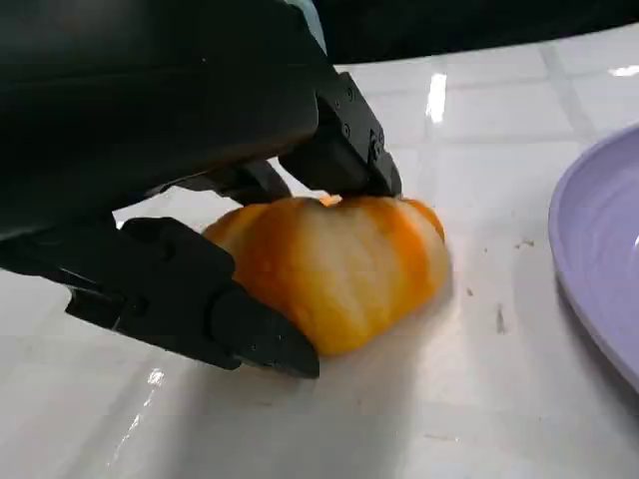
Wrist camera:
Prompt: dist pixel <156, 41> to the golden-orange bread roll seen at <334, 268>? No need to be exact.
Response: 84 millimeters

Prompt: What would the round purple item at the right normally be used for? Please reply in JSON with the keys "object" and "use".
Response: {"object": "purple plate", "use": "holding or serving food"}

Prompt: Depth estimate for the golden-orange bread roll seen at <334, 268>, please. No need to be exact.
Response: I'd estimate 129 millimeters.

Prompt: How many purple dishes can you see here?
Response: Just one

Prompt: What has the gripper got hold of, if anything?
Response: It is gripping a golden-orange and cream piece that looks like a bread roll.

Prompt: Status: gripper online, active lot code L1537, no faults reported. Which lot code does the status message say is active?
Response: L1537

